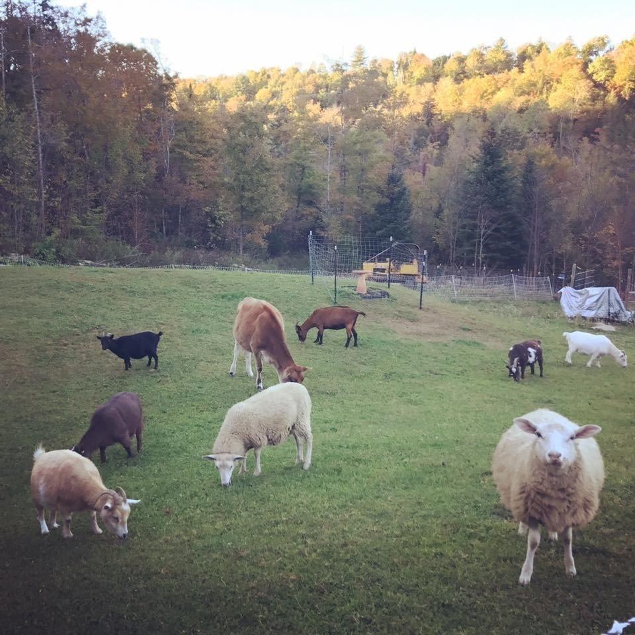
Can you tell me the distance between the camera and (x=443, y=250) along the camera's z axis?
40.9 meters

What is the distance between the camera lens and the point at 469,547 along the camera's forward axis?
487cm

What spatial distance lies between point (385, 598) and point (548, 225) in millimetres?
36924

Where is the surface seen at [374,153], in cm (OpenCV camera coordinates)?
(481, -1391, 4150)

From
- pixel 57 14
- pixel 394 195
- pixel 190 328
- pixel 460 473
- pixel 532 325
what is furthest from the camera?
pixel 394 195

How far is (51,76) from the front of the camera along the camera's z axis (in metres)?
26.9

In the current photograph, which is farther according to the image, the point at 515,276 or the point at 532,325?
the point at 515,276

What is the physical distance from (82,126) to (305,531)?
31228 mm

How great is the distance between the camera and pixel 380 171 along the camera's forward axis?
42281mm

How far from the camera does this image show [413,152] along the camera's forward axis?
181 ft

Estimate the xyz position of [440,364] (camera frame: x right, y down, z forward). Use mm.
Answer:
(3372, 1282, 13422)

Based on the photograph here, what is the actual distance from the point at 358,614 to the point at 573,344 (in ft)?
41.7

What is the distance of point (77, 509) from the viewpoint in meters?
5.16

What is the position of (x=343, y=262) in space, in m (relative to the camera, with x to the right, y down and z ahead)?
(1.86, -3.88, 34.69)

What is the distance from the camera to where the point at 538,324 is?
67.2 ft

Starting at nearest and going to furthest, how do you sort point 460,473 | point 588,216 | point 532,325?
point 460,473 → point 532,325 → point 588,216

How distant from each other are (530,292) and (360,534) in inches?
1073

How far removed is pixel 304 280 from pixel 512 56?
63989mm

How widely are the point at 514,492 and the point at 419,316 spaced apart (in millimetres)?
14137

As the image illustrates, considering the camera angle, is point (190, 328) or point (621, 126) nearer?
point (190, 328)

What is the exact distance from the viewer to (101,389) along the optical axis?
10102mm

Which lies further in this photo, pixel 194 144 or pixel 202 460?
pixel 194 144

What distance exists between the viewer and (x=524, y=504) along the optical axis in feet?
15.3
